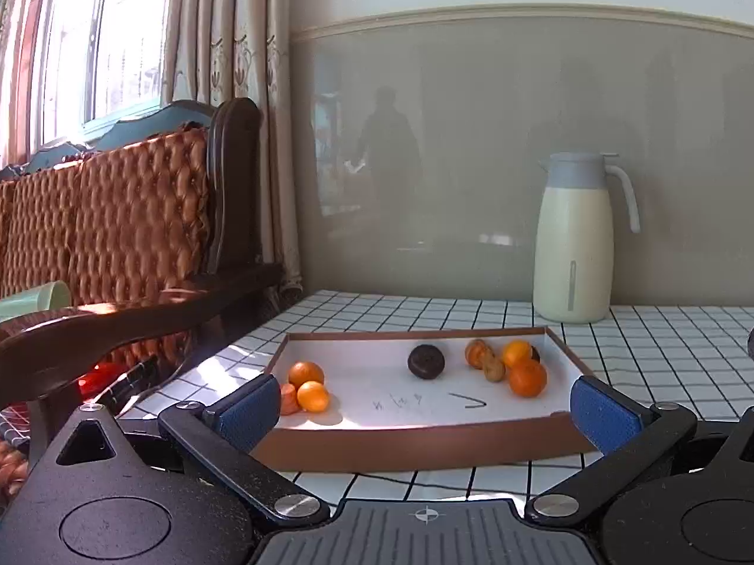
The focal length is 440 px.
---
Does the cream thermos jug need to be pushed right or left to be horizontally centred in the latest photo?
left
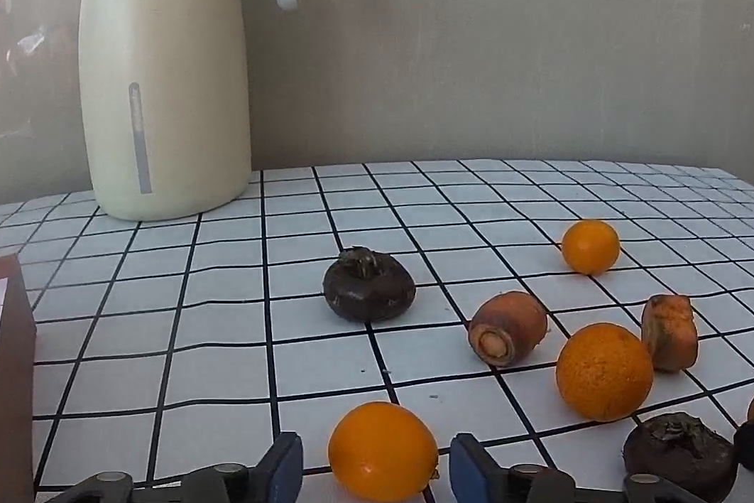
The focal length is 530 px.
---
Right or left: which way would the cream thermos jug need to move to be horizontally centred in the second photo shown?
right
